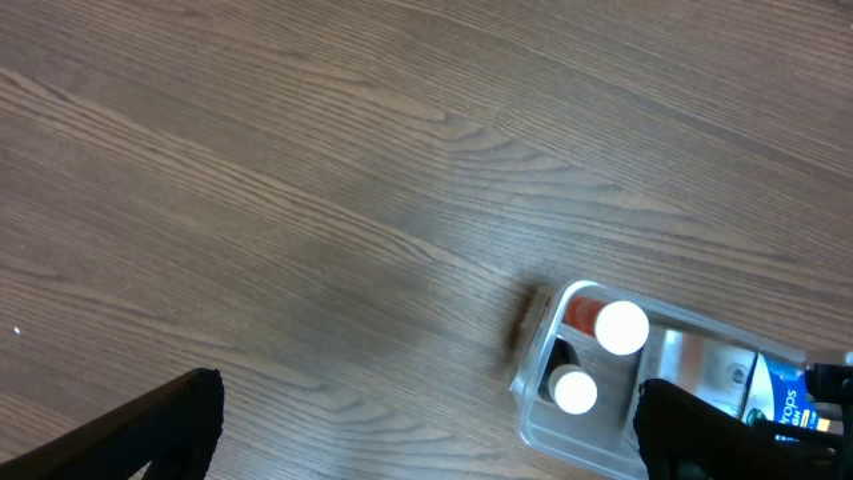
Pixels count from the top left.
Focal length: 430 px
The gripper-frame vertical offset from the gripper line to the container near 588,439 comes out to 0.281 m down.
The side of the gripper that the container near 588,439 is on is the right.
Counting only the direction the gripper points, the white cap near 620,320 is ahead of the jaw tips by 0.156 m.
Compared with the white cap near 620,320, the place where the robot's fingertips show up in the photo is lower.
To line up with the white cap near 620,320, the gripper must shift right.
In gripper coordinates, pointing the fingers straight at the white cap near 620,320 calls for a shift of 0.124 m right and 0.096 m down.
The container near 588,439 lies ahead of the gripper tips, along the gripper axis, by 0.218 m.
